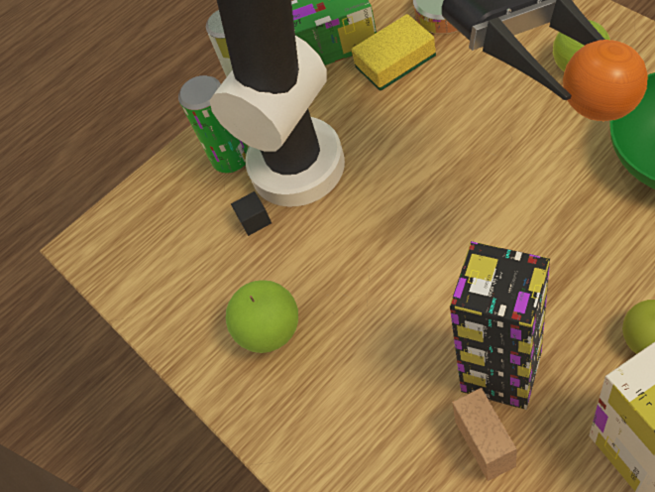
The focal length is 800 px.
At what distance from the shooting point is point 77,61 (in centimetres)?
214.3

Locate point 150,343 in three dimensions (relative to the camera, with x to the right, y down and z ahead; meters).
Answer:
(-0.206, 0.114, 0.944)

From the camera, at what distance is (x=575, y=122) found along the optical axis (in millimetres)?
992

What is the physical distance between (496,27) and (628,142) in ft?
1.199

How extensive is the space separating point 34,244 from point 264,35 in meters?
1.246

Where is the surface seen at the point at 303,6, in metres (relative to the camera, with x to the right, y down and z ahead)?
(-0.032, -0.322, 1.082)

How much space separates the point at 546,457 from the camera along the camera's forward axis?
789mm

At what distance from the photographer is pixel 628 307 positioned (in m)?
0.853

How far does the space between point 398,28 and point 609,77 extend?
525 mm

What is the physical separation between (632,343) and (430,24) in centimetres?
53.0

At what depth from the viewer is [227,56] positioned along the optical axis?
1025 millimetres

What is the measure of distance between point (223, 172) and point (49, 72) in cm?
129.7

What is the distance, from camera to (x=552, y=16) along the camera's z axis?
0.700m

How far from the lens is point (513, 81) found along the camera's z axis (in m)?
1.044

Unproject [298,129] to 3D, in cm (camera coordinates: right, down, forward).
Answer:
(-3.3, -13.5, 93.1)

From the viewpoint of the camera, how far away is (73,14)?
224.8 cm

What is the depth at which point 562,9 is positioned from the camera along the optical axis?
0.686m
